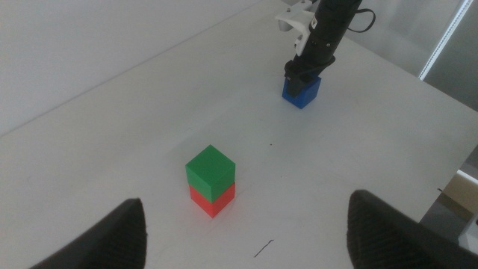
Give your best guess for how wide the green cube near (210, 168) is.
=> 66 mm
